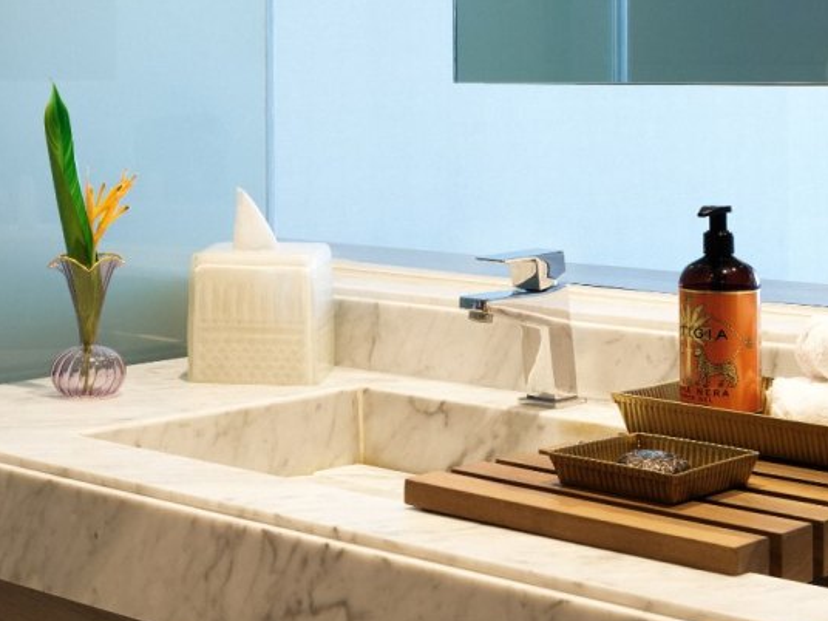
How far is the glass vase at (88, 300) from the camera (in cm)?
197.0
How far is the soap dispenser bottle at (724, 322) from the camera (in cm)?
159.6
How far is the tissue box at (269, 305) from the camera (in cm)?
202.7
